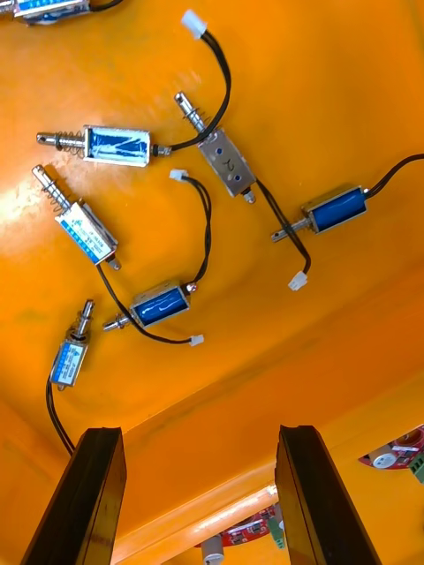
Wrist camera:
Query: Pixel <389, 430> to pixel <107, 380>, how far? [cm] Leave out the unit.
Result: 15.8
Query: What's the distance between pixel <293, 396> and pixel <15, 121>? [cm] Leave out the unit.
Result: 19.5
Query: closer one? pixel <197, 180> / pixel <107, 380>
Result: pixel <197, 180>
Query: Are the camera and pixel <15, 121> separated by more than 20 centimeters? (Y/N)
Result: N.
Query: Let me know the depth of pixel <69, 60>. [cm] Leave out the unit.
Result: 15.6
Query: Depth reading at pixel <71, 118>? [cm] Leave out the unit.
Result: 16.4
